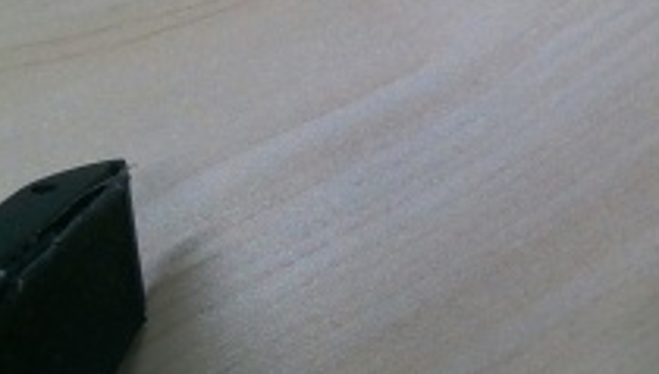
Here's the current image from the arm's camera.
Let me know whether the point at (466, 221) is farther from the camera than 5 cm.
yes
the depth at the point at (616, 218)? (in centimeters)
11.0
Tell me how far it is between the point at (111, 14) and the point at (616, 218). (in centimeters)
10.0
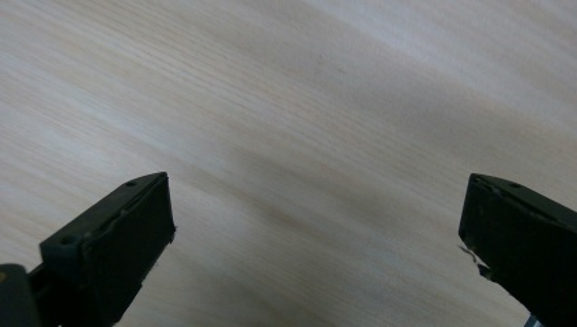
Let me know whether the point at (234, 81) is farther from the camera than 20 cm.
no
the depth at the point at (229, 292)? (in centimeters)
13.0
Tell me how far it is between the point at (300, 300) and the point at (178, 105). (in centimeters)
9.8
